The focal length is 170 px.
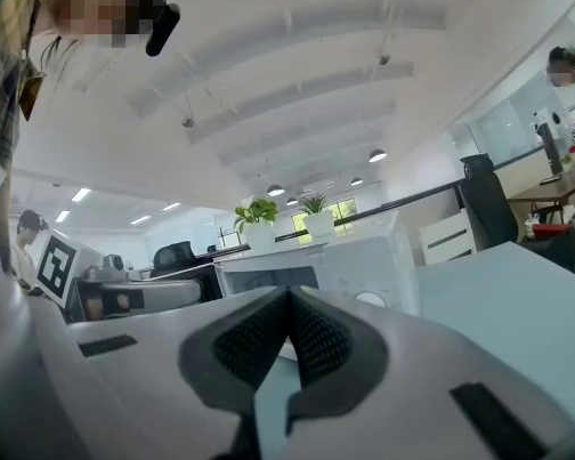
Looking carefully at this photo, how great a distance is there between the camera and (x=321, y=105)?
3.209 metres

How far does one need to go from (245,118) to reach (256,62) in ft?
4.511

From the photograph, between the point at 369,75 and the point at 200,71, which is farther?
the point at 369,75

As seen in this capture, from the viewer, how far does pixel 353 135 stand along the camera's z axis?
4303 mm

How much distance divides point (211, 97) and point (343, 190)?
520.4 centimetres

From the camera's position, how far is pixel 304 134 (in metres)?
4.052

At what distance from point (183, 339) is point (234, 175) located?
5.715 m

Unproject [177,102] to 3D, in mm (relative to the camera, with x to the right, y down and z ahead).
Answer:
(-1964, -2146, 2195)

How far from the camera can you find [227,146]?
397.4 centimetres

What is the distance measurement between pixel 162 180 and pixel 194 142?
127.1 cm

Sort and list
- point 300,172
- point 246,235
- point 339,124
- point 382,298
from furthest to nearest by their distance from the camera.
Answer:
1. point 300,172
2. point 339,124
3. point 246,235
4. point 382,298

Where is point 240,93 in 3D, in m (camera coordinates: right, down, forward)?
(-0.902, -2.478, 2.499)

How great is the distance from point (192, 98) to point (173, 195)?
6.387 ft

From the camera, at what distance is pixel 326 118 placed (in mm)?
3606

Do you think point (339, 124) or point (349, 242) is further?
point (339, 124)

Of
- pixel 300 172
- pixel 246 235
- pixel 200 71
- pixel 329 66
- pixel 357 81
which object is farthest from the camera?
pixel 300 172

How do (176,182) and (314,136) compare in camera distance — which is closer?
(176,182)

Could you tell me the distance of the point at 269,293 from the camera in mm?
108

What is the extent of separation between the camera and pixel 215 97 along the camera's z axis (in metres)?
2.420

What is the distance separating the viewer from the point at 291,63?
206.5cm

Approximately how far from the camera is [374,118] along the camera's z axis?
371.1 cm

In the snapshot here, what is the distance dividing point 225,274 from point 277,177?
563.2 cm

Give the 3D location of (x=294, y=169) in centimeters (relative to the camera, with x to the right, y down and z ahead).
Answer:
(24.2, -199.0, 541.7)
